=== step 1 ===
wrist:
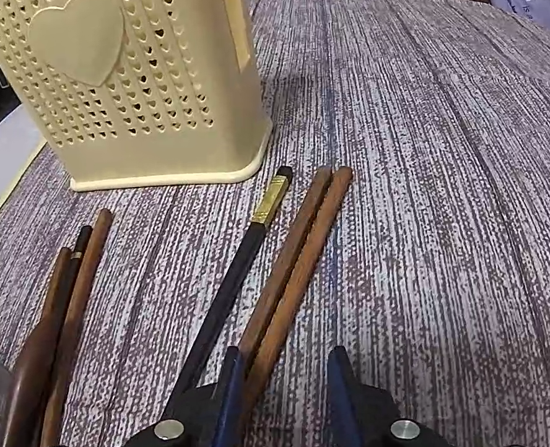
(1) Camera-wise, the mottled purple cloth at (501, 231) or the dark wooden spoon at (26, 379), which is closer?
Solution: Looks like the dark wooden spoon.
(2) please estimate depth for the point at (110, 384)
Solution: It's 13.4cm away.
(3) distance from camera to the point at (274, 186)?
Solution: I'd estimate 18.7cm.
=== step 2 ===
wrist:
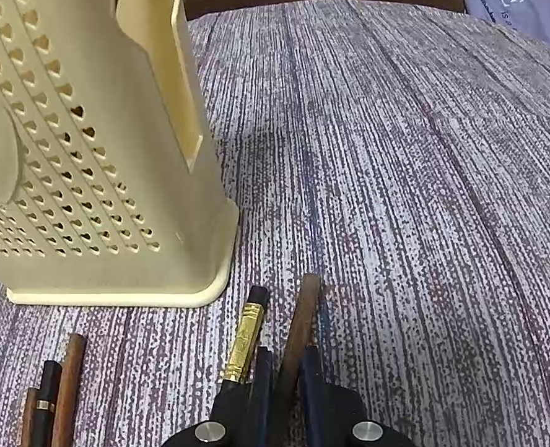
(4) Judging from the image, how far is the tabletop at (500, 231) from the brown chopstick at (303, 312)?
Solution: 10.2cm
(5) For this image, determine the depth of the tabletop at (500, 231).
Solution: Approximately 15.7cm.
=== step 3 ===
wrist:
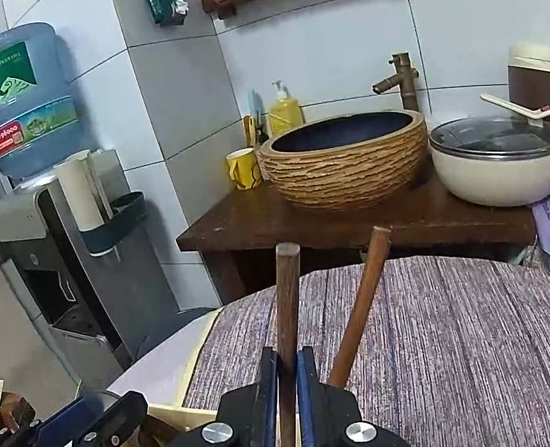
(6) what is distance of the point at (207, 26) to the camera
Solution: I'd say 107.3cm.
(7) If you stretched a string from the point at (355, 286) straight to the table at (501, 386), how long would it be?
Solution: My estimate is 26.6cm.
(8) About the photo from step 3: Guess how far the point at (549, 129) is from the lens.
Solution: Depth: 58.4cm.
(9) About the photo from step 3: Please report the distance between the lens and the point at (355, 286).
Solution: The point at (355, 286) sits about 54.0cm away.
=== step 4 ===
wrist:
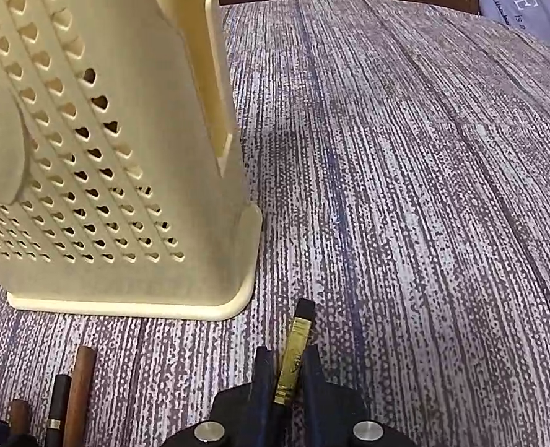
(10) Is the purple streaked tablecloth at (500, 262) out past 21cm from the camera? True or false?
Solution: False.
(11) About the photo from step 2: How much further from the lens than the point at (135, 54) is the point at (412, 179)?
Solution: By about 10.1cm.
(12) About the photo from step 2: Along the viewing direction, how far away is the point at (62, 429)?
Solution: Its depth is about 11.8cm.
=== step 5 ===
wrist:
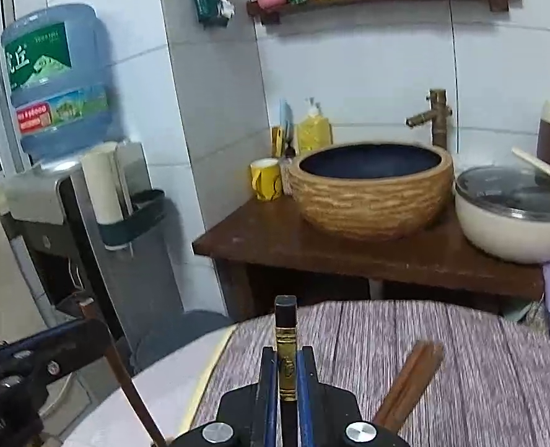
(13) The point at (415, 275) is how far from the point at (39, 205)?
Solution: roughly 86.1cm
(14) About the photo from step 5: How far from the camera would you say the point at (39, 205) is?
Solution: Somewhere near 80.7cm.
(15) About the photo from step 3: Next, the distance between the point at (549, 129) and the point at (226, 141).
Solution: 87.9cm or so.
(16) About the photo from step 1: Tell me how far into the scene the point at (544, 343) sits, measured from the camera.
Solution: Close to 11.3cm.
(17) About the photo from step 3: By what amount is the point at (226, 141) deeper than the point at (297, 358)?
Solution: Around 102.4cm, I think.
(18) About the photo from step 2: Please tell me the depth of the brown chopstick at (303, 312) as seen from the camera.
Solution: Maybe 14.0cm.
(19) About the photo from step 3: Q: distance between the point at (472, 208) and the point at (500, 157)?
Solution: My estimate is 13.6cm.
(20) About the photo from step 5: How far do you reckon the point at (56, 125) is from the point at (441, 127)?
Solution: Around 95.5cm.
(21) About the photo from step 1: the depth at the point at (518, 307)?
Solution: Roughly 12.6cm.
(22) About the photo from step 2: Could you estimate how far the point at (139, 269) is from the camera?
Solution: Depth: 14.3cm.
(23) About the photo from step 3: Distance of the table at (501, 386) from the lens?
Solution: Approximately 30.9cm.
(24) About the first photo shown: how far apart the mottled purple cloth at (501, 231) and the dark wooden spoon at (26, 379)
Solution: I'd say 21.7cm.
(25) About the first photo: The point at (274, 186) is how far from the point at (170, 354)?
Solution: approx 9.3cm
